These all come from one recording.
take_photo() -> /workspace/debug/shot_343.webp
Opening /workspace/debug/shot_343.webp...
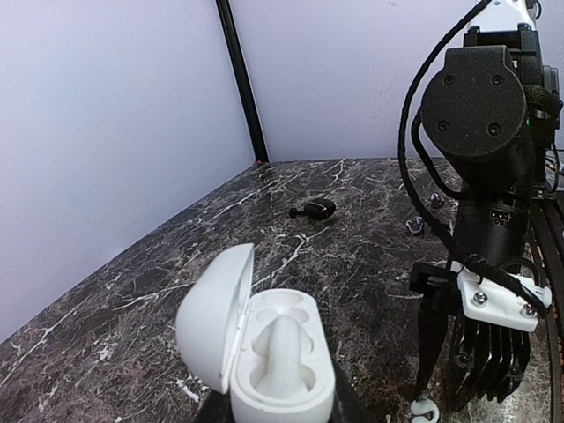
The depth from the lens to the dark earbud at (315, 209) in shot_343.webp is fifty-one centimetres.
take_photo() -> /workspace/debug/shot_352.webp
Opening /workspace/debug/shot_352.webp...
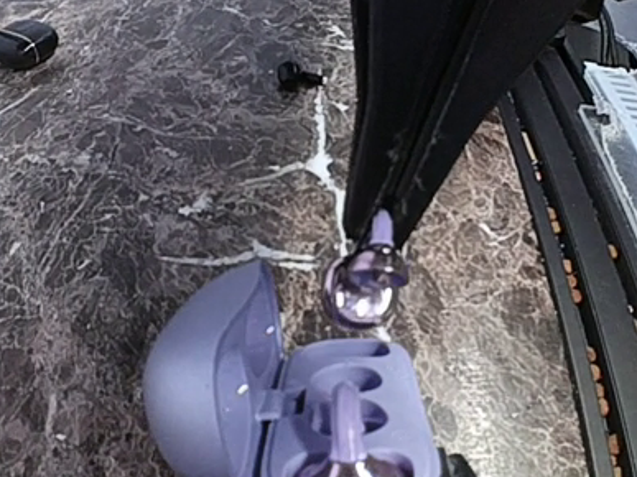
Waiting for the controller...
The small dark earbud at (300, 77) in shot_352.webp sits thirty-five centimetres from the camera.
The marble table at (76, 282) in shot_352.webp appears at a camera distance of twenty-four centimetres.
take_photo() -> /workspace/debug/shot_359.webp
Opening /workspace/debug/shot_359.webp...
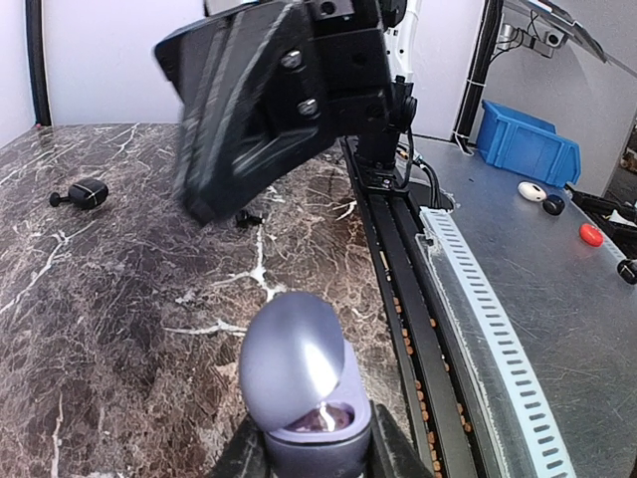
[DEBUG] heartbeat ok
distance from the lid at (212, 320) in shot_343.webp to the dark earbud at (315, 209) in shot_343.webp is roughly forty-six centimetres
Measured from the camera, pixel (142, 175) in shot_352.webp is twenty-nine centimetres away.
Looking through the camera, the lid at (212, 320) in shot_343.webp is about six centimetres away.
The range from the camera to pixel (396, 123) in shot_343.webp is seventy-four centimetres.
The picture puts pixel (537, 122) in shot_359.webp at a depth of sixty-five centimetres.
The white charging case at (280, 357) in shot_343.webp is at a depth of six centimetres.
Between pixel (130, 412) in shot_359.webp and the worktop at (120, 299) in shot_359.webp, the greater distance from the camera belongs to the worktop at (120, 299) in shot_359.webp.
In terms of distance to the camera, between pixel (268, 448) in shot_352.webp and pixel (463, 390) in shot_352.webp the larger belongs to pixel (463, 390) in shot_352.webp.
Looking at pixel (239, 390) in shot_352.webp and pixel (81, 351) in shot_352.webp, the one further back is pixel (81, 351) in shot_352.webp.
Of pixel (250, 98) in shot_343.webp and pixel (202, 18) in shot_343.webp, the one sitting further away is pixel (250, 98) in shot_343.webp.
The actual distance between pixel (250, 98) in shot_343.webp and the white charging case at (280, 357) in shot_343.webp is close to ninety-six centimetres.
